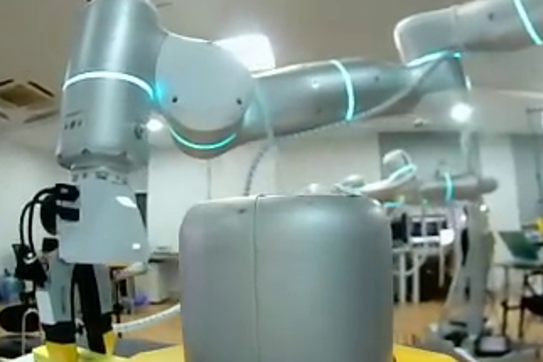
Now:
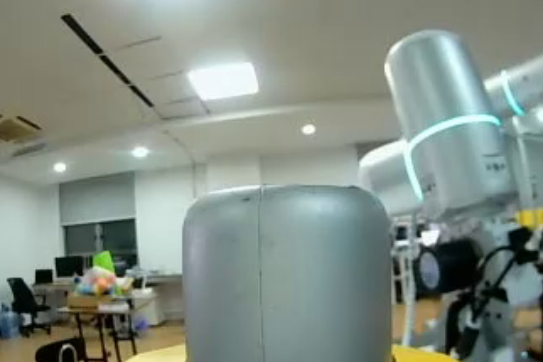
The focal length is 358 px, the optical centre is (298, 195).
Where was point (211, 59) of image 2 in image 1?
[224, 30]
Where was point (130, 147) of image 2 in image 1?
[144, 119]
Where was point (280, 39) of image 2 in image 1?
[296, 11]
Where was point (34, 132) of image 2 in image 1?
[47, 98]
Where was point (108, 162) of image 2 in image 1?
hidden
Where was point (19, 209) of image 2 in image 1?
[30, 176]
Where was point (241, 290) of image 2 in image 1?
moved
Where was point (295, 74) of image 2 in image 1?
[314, 52]
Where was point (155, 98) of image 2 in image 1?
hidden
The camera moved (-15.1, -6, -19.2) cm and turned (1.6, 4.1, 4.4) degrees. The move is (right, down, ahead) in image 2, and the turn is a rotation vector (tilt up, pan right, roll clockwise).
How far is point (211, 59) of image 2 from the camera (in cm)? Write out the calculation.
Same point in image 1: (224, 30)
Lens distortion: too large to triangulate
Estimated depth ≈ 284.0 cm
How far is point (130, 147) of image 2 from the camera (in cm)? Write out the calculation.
Same point in image 1: (144, 119)
Lens distortion: too large to triangulate
Estimated depth ≈ 427.2 cm
